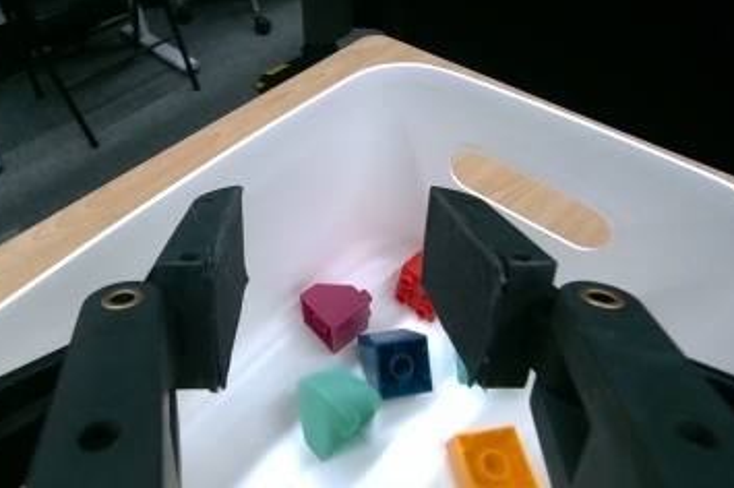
**Question:** Quick check: width of the magenta block at 335,315?
**Answer:** 1.5 in

**Question:** Between the teal block at 335,406 and the magenta block at 335,315, how far is it?
**Answer:** 2.2 in

**Question:** What's nearer the camera in this picture, the magenta block at 335,315 or the teal block at 335,406?
**Answer:** the teal block

**Question:** depth of the dark blue block at 398,362
**Answer:** 9.9 in

**Question:** gripper aperture needed for the teal block at 335,406?
**Answer:** 1.6 in

